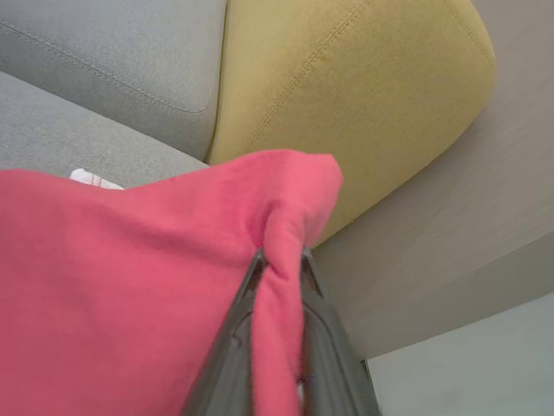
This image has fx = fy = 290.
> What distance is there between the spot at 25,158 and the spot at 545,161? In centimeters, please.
56.7
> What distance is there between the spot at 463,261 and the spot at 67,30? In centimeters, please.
62.5
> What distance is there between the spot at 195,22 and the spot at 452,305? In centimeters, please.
76.2
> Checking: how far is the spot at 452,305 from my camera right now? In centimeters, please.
44.0
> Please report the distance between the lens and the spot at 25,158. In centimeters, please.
22.5
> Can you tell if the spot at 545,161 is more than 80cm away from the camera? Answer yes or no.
No
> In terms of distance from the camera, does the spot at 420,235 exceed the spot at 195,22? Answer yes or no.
No
